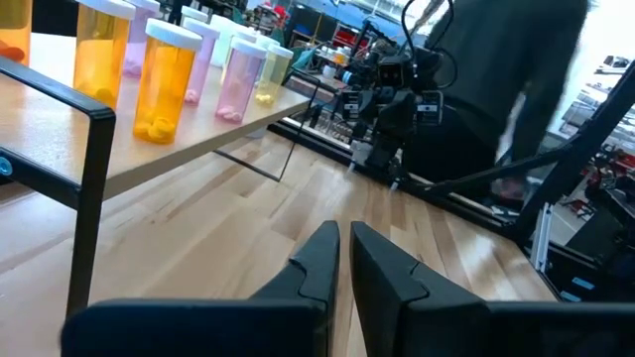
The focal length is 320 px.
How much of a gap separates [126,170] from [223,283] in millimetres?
189

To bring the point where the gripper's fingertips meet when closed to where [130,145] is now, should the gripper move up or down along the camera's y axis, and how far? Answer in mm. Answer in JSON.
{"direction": "up", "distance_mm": 37}

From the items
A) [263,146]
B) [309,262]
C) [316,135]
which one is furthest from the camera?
[316,135]

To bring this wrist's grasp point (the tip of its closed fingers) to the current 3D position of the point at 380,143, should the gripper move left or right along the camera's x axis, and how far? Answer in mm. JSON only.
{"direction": "right", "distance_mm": 130}

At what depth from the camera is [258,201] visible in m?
0.461

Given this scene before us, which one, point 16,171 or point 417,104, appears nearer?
point 16,171

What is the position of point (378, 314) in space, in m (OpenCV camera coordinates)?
(0.013, 0.030, 0.072)

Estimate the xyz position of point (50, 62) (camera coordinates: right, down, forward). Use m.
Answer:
(-0.183, -0.080, 0.215)

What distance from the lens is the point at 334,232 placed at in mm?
94

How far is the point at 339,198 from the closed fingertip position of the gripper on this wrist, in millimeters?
467

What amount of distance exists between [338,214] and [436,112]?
0.836ft

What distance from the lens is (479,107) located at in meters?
0.688

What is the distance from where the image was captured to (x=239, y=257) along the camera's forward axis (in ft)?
1.123

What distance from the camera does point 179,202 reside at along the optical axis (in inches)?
15.14

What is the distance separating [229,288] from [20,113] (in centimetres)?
20.8

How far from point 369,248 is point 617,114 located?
0.771 m

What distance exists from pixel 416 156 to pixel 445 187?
9.8 centimetres

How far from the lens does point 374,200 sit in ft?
2.080

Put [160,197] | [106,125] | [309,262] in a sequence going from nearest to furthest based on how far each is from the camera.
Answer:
[309,262]
[106,125]
[160,197]

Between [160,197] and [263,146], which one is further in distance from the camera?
[263,146]

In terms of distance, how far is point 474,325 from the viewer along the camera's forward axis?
3.7 cm

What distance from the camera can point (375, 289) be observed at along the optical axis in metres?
0.074

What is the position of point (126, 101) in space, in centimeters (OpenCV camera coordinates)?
(-12.7, -5.2, 21.0)

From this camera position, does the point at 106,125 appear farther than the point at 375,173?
No

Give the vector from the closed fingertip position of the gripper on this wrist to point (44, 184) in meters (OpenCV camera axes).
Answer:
(-0.118, -0.018, 0.015)

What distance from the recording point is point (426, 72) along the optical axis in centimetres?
59.0

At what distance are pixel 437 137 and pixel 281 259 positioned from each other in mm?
498
